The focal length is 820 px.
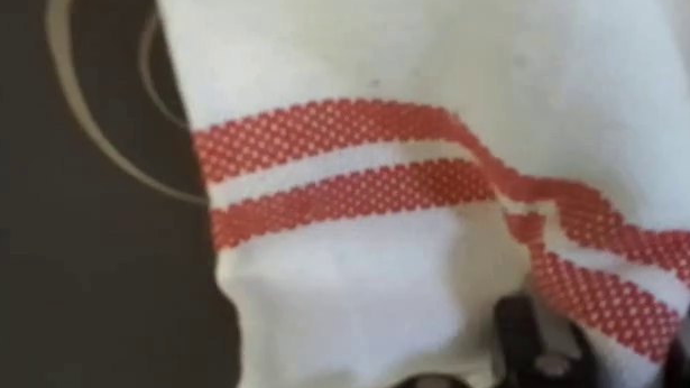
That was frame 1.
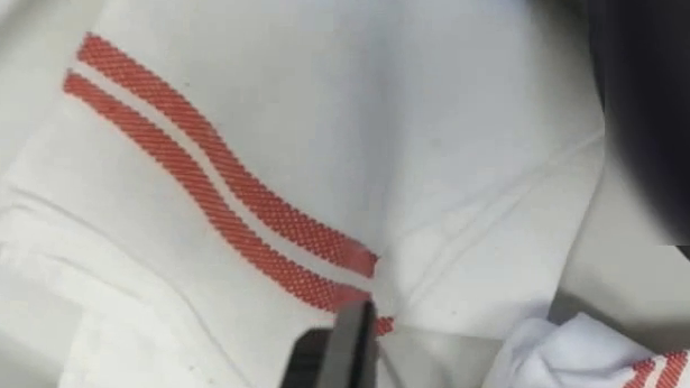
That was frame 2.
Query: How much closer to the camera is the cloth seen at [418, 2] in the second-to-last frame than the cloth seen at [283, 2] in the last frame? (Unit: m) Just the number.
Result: 0.110
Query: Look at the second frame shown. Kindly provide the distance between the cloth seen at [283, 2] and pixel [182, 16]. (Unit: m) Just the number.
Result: 0.030
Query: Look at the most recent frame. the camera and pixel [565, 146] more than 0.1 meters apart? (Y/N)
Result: Y.
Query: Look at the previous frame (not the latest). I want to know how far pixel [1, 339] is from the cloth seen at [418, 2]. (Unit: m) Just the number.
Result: 0.115
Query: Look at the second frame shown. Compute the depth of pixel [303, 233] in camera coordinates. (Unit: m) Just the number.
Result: 0.288
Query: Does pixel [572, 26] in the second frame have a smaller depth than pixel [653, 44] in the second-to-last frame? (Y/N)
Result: N.
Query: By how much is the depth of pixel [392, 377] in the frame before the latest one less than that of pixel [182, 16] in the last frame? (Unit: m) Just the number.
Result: 0.094
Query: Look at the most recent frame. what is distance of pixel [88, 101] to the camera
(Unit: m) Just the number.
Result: 0.265
